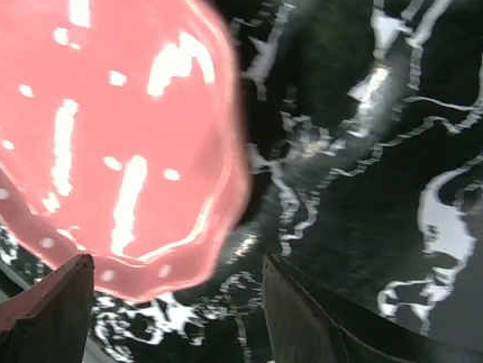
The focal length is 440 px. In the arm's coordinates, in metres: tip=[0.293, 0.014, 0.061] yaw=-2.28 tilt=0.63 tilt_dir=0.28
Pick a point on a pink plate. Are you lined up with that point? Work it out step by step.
Pink plate: at (80, 75)
Spot straight below the gripper: (231, 207)
Gap right in the picture ≈ -0.078 m
Gap up in the picture ≈ 0.044 m
Picture right, in the arm's axes = (cos(yaw), sin(yaw)) = (cos(-2.28), sin(-2.28)) = (-0.651, -0.759)
Picture up, in the arm's axes = (-sin(yaw), cos(yaw)) = (0.759, -0.651)
Move = gap right * picture right + gap up * picture up = -0.078 * (-0.651, -0.759) + 0.044 * (0.759, -0.651) = (0.084, 0.031) m
Goal = tip + move = (0.293, 0.014) + (0.084, 0.031) = (0.377, 0.045) m
Length of the move = sqrt(0.084^2 + 0.031^2) = 0.090 m
Lined up (within 0.02 m)? 0.090 >= 0.02, so no
